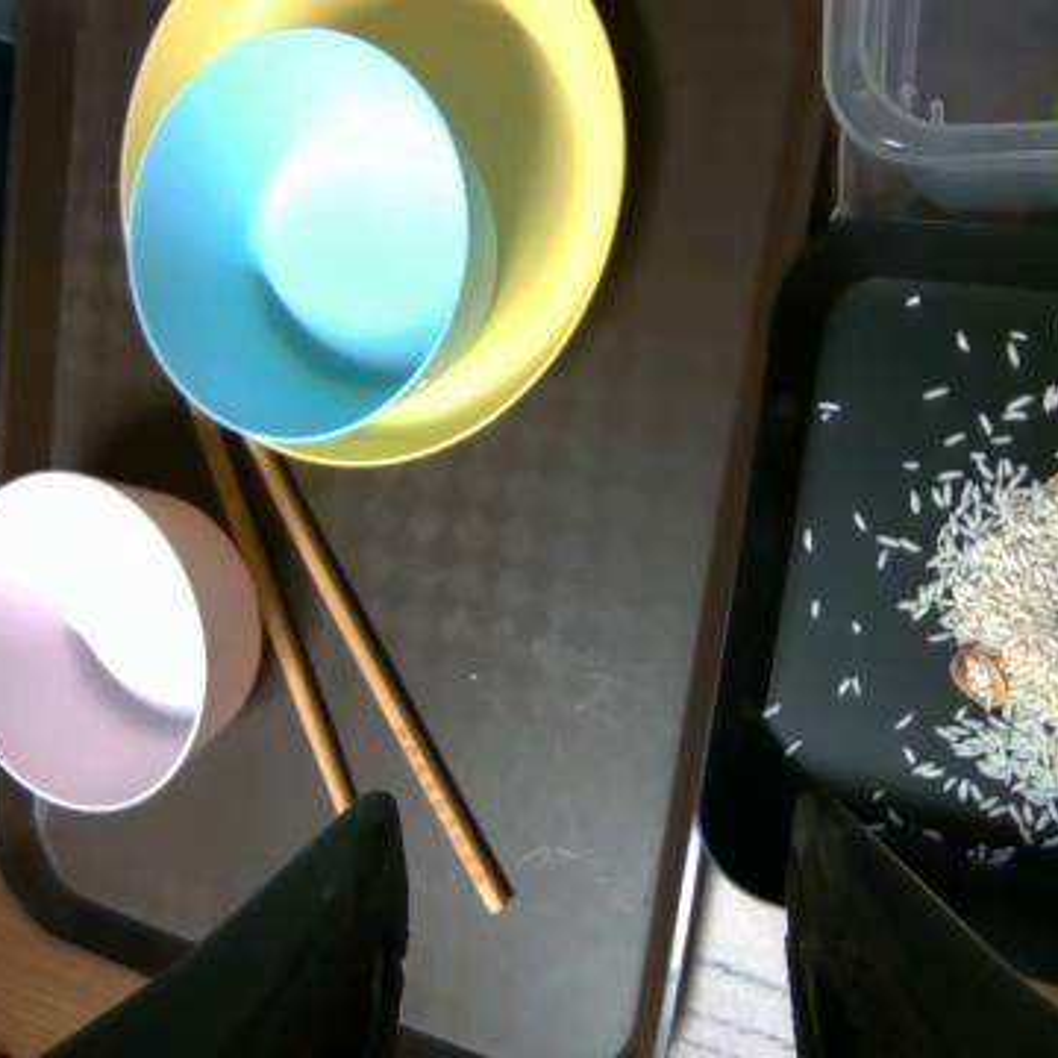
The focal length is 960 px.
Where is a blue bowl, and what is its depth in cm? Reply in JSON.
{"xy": [310, 218], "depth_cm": 33.0}
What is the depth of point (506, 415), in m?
0.318
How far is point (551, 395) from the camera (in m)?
0.312
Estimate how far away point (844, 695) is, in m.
0.292
